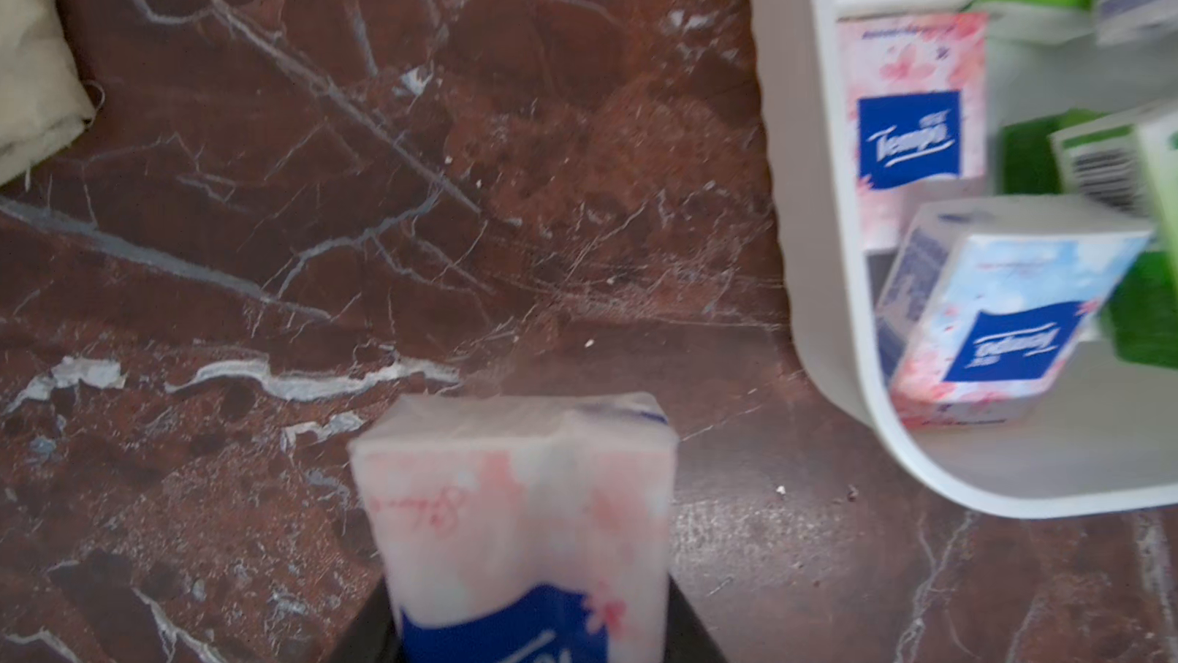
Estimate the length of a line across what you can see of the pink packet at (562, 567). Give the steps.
Physical span: about 4.2 cm
Edge pixels: (385, 567), (667, 567)
Span in the image = 667 - 385 = 282 px
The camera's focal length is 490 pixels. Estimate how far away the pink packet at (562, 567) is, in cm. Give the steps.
Depth = focal length * physical span / span in the image = 490 * 4.2 / 282 = 7.3 cm
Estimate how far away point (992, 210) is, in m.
0.150
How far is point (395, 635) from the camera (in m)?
0.073
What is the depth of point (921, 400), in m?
0.170
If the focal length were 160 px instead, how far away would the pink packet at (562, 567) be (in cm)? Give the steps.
Depth = focal length * physical span / span in the image = 160 * 4.2 / 282 = 2.4 cm
